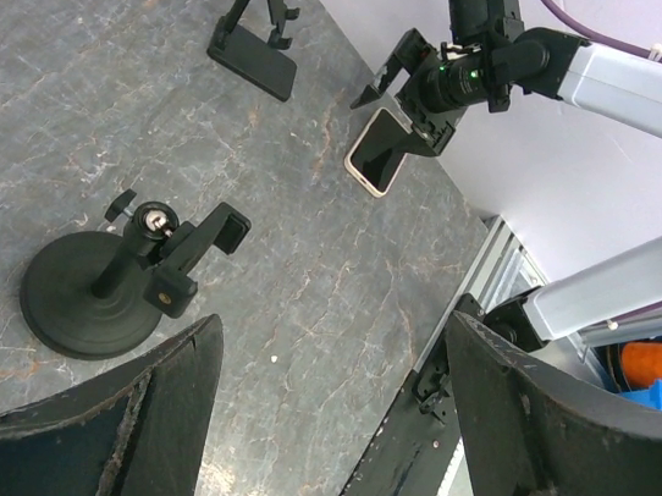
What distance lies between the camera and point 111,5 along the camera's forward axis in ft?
1.713

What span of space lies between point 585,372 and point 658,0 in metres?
0.603

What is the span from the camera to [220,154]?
543mm

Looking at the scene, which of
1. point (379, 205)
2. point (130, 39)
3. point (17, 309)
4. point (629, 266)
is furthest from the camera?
point (379, 205)

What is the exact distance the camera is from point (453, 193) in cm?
79.5

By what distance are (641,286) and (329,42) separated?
0.536 metres

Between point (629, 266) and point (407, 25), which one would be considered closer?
point (629, 266)

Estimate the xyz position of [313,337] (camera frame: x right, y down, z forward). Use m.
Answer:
(-0.020, 0.101, 0.536)

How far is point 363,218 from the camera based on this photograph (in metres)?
0.647

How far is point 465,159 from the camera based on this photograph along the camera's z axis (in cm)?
81.8

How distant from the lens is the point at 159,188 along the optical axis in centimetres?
48.5

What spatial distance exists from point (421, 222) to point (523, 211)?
22.6cm

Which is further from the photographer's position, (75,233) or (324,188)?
(324,188)

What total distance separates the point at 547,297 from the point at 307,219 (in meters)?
0.290

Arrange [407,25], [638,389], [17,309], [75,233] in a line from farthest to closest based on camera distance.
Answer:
[638,389], [407,25], [75,233], [17,309]

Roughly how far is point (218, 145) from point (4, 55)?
20.7 cm

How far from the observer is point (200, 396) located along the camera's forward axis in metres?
0.125

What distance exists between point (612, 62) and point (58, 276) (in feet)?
1.692

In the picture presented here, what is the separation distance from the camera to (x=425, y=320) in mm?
654

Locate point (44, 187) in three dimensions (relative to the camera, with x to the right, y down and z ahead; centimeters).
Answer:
(-25.0, -5.3, 42.1)

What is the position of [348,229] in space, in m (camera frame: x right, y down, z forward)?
(0.023, -0.024, 0.624)

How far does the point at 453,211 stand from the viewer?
77.8 cm
